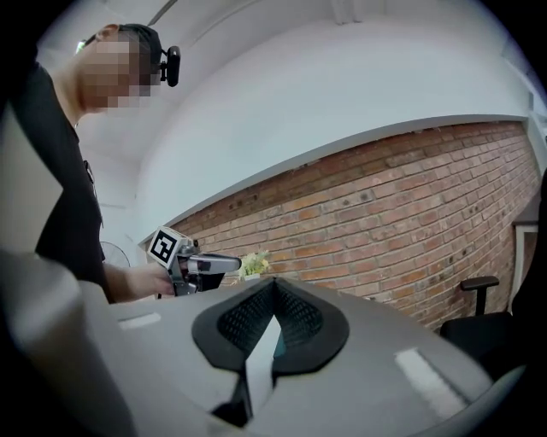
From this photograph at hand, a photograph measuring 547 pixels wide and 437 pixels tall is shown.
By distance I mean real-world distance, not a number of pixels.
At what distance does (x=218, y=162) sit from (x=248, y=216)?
14.43 inches

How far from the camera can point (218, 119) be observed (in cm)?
73.4

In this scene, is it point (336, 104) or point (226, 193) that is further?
point (226, 193)

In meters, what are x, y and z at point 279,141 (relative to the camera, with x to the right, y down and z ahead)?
(0.019, -0.341, 0.536)

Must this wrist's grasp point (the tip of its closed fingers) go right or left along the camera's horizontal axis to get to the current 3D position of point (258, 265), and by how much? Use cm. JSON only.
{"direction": "left", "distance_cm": 7.0}

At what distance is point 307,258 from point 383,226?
374mm

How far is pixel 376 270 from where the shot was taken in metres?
0.457

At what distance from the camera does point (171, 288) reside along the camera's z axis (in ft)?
0.684

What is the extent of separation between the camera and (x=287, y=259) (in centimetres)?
63.3

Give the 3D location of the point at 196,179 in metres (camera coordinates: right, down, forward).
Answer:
(-0.536, -0.247, 0.771)

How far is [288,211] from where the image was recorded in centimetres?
64.8

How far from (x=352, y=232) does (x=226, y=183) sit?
666mm

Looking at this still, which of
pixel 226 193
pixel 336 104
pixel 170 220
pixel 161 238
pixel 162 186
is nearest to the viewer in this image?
pixel 161 238

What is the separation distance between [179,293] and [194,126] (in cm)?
123.6

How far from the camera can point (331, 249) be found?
550mm

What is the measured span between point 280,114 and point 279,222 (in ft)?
1.805

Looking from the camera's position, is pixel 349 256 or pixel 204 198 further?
pixel 204 198

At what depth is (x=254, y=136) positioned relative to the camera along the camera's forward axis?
1.956 feet

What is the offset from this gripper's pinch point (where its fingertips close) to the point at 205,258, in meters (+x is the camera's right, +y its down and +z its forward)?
(-0.130, 0.029, 0.120)

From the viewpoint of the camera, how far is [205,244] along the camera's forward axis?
90.4cm

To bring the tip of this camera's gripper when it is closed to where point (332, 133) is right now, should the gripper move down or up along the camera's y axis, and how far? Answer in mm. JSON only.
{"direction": "up", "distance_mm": 386}

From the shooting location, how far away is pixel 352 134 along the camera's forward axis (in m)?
0.408

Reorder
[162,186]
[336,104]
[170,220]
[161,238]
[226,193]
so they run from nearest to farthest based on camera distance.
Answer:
[161,238], [336,104], [226,193], [170,220], [162,186]

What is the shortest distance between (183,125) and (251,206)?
1.201m

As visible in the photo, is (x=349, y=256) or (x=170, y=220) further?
(x=170, y=220)

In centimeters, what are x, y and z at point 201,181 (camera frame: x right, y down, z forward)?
(-47.6, -22.4, 74.5)

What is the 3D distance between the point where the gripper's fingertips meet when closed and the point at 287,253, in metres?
0.550
